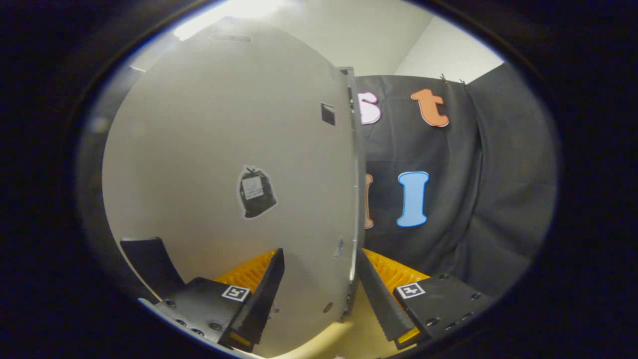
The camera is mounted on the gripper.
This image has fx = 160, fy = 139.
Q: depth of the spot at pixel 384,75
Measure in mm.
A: approximately 669 millimetres
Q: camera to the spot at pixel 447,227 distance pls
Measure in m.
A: approximately 0.631 metres
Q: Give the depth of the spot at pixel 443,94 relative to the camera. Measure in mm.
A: approximately 551 millimetres
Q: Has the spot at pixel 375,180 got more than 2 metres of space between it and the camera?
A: no
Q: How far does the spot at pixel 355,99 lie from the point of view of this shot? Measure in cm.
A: approximately 30.8 centimetres
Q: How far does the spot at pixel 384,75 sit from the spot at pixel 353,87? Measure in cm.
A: approximately 64.4 centimetres
